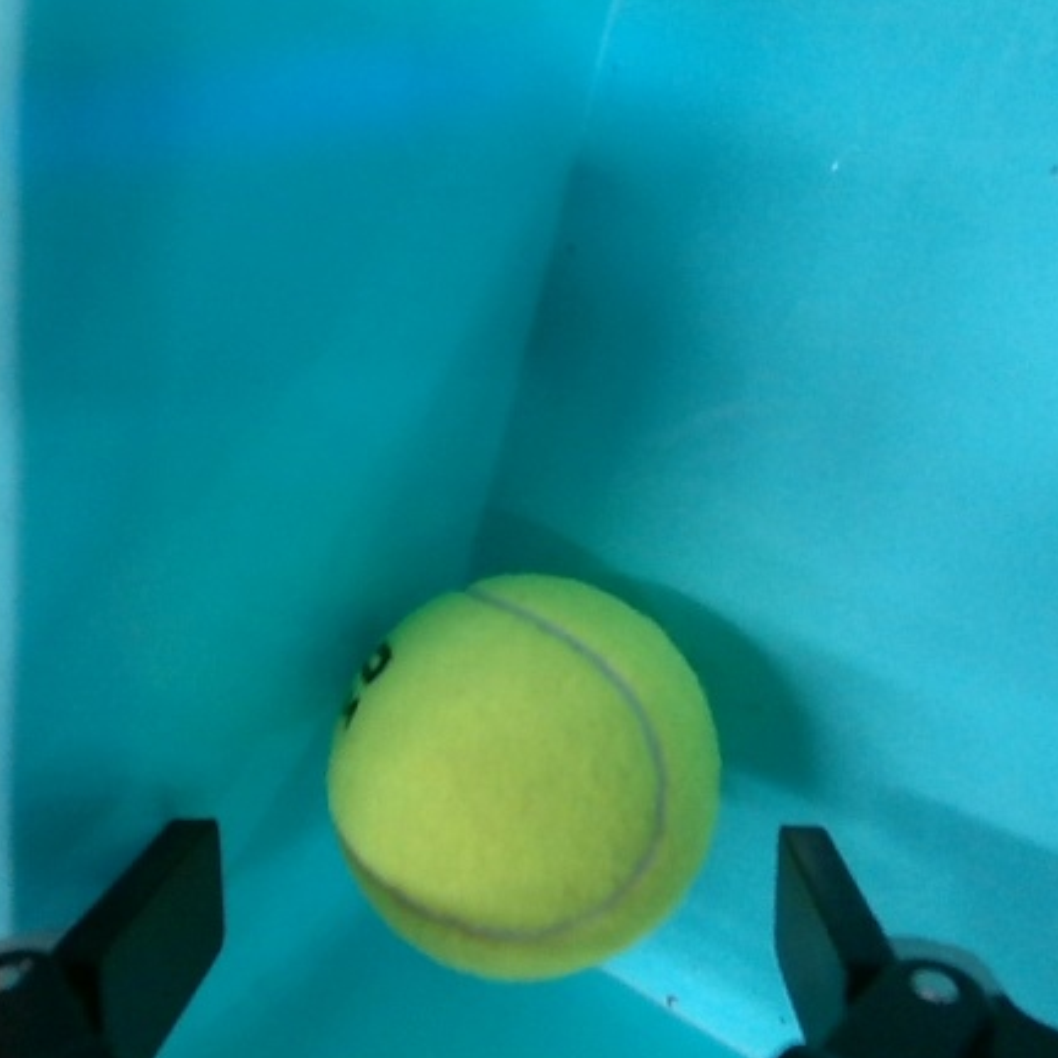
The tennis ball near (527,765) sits 15 cm from the camera.
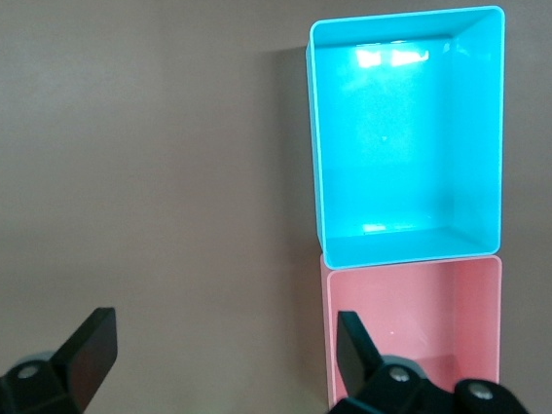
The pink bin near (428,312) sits 62 cm from the camera.
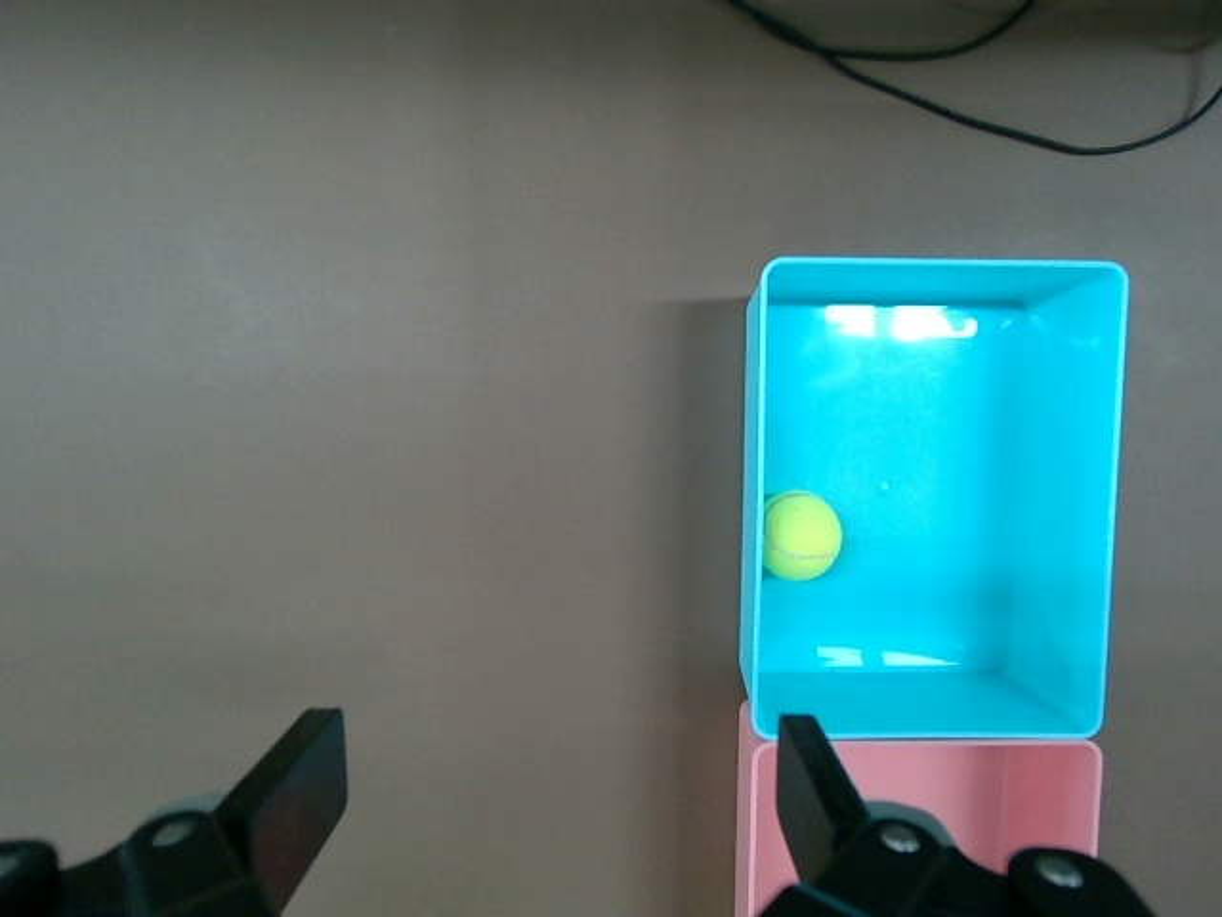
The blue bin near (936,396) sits 58 cm from the camera.
